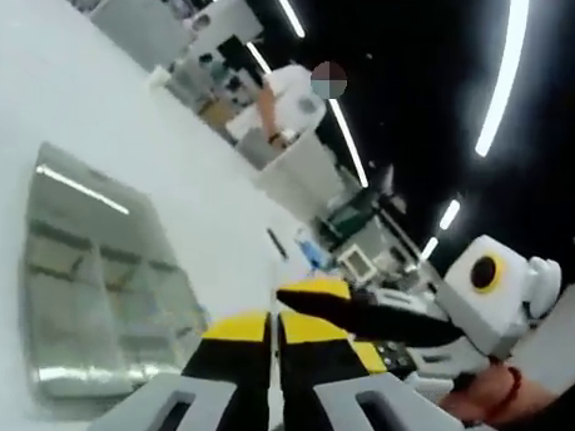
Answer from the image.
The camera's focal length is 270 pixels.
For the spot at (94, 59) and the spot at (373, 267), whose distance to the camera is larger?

spot at (373, 267)

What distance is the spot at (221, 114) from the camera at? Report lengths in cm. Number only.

402

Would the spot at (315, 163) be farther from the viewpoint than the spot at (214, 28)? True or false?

False.

